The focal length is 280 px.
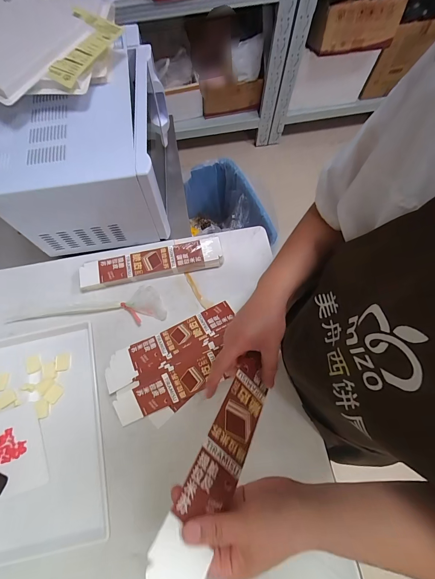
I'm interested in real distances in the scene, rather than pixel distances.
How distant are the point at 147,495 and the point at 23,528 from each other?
24.0 centimetres

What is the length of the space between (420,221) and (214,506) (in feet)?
1.074

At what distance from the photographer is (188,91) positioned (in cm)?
137.7

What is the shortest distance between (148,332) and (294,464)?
40.4 centimetres

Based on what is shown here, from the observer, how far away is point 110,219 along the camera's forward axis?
62.1 centimetres

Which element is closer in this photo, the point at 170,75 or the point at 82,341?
the point at 82,341

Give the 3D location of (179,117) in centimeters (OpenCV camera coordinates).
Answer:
(-20.8, -91.0, 147.1)

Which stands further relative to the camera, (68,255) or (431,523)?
(68,255)

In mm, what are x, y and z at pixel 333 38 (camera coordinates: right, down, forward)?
(482, -1052, 1203)

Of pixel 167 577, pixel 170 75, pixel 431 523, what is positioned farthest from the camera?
pixel 170 75

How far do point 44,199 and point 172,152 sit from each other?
43.0cm

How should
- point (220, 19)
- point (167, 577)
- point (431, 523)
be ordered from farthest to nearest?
point (220, 19)
point (431, 523)
point (167, 577)

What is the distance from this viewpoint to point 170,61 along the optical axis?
1225 millimetres

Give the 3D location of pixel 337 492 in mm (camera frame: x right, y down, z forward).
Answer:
(122, 208, 291)

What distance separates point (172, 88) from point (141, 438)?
4.946 feet

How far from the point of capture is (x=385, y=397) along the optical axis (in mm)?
300

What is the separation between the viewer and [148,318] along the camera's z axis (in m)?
0.655

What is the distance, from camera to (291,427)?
1.898ft

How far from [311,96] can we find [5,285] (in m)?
1.583

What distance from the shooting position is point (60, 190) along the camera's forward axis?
50.9 centimetres

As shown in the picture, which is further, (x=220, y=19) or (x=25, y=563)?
(x=220, y=19)

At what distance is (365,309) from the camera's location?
31.1 centimetres

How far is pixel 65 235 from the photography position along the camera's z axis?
63.1cm
